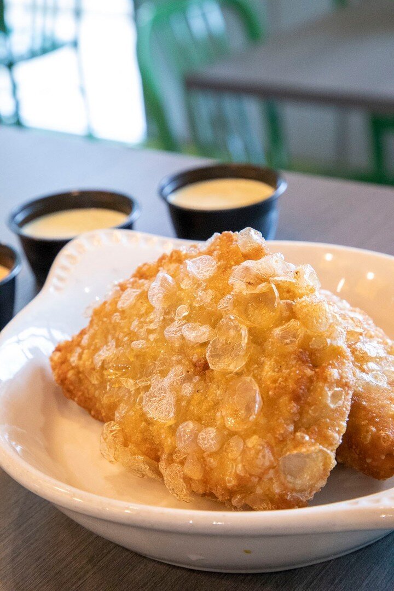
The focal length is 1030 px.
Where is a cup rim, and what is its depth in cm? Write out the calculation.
Location: (63, 194)
Endpoints: (6, 221), (139, 204)
Apparent size = √((139 − 6)² + (221 − 204)²) = 134 px
Real size ≈ 6.8 cm
Distance from the camera = focal length × real size ÷ apparent size = 1030 × 6.8 ÷ 134 = 52.3 cm
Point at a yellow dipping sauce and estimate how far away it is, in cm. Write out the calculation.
Location: (73, 222)
Endpoints: (23, 230), (126, 214)
Apparent size = √((126 − 23)² + (230 − 214)²) = 104 px
Real size ≈ 5.4 cm
Distance from the camera = focal length × real size ÷ apparent size = 1030 × 5.4 ÷ 104 = 53.5 cm
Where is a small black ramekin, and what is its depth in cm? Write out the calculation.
Location: (60, 203)
Endpoints: (20, 241), (126, 195)
Apparent size = √((126 − 20)² + (241 − 195)²) = 116 px
Real size ≈ 6.0 cm
Distance from the camera = focal length × real size ÷ apparent size = 1030 × 6.0 ÷ 116 = 53.3 cm
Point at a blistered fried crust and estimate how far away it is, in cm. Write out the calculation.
Location: (216, 375)
Endpoints: (91, 320), (344, 429)
Apparent size = √((344 − 91)² + (429 − 320)²) = 275 px
Real size ≈ 9.6 cm
Distance from the camera = focal length × real size ÷ apparent size = 1030 × 9.6 ÷ 275 = 36.0 cm
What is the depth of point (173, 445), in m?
0.36
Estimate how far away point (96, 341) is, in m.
0.40
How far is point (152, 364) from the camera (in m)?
0.38
